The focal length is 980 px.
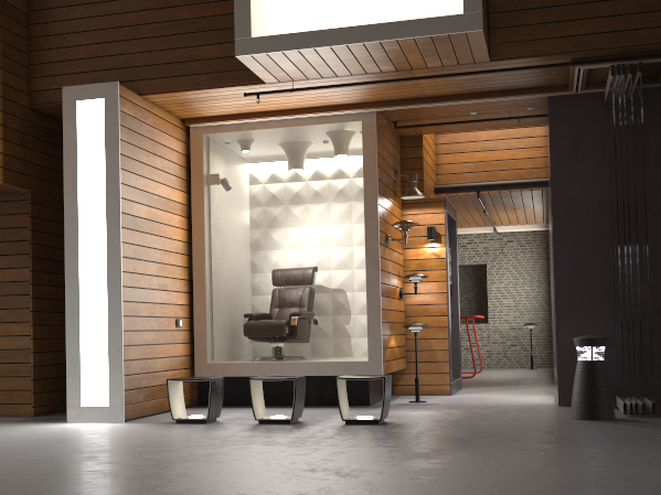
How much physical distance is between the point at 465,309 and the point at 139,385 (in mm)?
12074

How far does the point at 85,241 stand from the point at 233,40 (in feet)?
7.61

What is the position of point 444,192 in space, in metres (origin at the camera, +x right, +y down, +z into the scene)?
(1.45, -0.70, 12.71)

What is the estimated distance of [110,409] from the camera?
8.59 metres

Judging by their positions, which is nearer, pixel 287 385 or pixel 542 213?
pixel 287 385

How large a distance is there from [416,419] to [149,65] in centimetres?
416

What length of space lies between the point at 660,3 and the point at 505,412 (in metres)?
3.72

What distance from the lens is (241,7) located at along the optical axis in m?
8.14

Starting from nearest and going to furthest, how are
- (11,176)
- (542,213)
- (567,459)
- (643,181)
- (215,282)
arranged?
(567,459) → (643,181) → (11,176) → (215,282) → (542,213)

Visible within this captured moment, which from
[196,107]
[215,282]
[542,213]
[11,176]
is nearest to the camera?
[11,176]

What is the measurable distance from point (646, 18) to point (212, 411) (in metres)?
4.90

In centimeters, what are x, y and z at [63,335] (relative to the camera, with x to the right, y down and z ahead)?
(-277, 92, 996)

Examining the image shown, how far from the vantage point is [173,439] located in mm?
7120

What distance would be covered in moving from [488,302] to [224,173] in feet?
30.4

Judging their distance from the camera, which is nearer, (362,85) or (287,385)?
(362,85)

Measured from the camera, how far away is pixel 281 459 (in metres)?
5.91

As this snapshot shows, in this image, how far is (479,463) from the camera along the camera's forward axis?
5612mm

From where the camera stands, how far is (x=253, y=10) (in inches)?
323

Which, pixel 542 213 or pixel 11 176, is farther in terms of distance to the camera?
pixel 542 213

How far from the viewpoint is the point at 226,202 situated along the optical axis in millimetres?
11167

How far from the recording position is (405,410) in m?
9.38

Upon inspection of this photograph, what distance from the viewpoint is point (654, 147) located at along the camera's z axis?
9.62 meters

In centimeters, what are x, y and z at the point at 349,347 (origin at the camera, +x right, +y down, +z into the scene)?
(22, 120, 1164)
